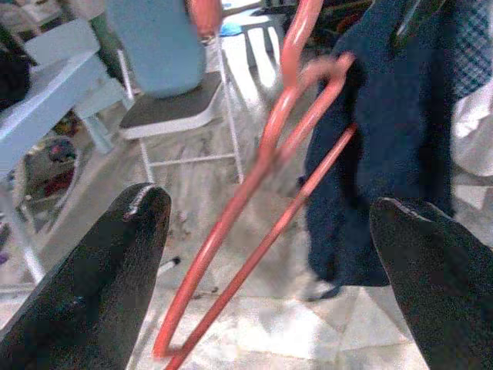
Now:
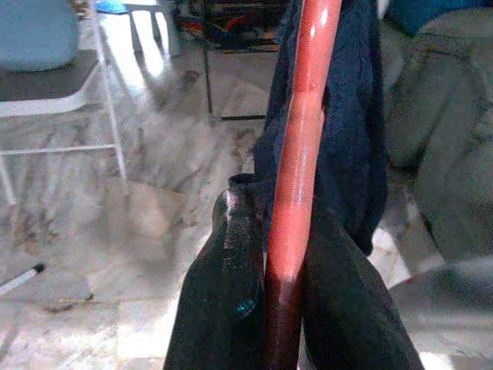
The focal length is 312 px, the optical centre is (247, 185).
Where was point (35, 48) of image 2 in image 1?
[173, 77]
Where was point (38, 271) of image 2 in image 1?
[176, 263]
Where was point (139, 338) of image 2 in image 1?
[257, 332]
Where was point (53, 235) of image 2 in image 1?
[186, 233]
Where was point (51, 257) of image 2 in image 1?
[185, 252]
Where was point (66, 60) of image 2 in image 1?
[197, 83]
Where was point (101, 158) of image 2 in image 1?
[222, 166]
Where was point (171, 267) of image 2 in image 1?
[285, 269]
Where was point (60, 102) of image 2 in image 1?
[191, 119]
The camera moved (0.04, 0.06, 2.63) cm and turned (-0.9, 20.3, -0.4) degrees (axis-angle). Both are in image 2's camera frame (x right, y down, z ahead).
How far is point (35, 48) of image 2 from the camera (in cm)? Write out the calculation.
Same point in image 1: (173, 77)
Lens distortion: small
With the camera's turn undone = (173, 77) rotated by (0.9, -20.3, 0.4) degrees = (39, 52)
Parallax in x = 39 − 35 = 4 px, too small to triangulate
Estimated depth ≈ 93.3 cm
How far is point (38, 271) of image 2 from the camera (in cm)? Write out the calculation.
Same point in image 1: (176, 263)
Lens distortion: small
With the camera's turn undone = (176, 263) rotated by (0.9, -20.3, 0.4) degrees = (43, 269)
Parallax in x = 43 − 38 = 5 px, too small to triangulate
Estimated depth ≈ 93.9 cm
